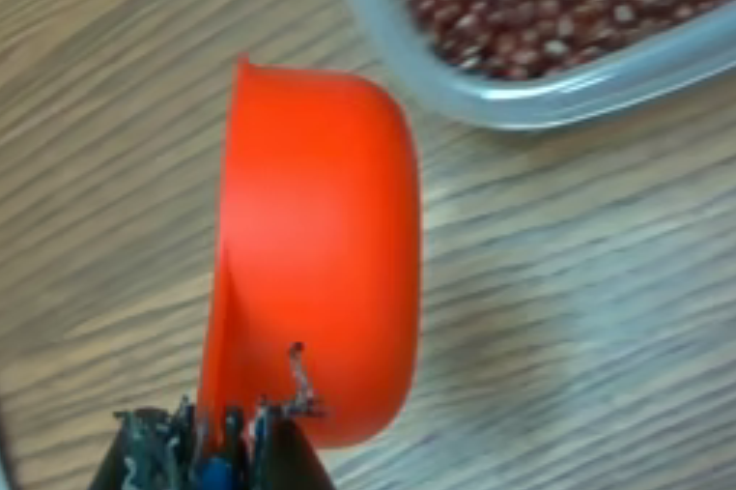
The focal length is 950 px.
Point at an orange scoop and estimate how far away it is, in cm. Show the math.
Position in the image: (323, 224)
Edges: (220, 248), (418, 269)
Size in the image = √((418 - 220)² + (269 - 248)²) = 199 px
Actual size ≈ 2.8 cm
Depth = focal length × actual size / size in the image = 950 × 2.8 / 199 = 13.4 cm
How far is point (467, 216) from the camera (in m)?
0.30
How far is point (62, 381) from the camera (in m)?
0.33
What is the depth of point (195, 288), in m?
0.32
